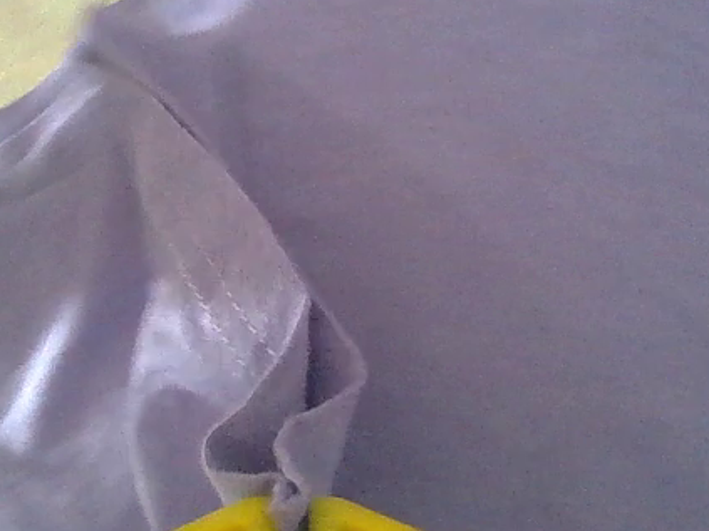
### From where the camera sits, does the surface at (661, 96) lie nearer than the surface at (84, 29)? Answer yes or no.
Yes.

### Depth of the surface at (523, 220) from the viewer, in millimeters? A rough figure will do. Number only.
165

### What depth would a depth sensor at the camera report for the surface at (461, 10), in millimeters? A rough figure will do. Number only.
190

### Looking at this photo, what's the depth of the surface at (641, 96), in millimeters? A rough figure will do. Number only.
170

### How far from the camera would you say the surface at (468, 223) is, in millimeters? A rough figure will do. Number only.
168

